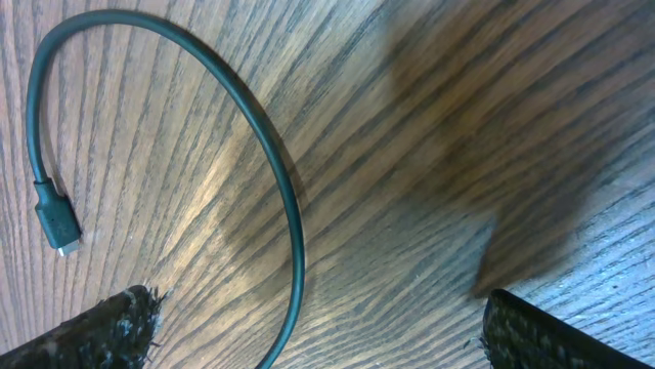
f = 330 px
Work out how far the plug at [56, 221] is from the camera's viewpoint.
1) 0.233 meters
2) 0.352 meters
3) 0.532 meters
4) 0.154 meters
4
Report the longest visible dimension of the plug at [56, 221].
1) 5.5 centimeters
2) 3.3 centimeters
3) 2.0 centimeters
2
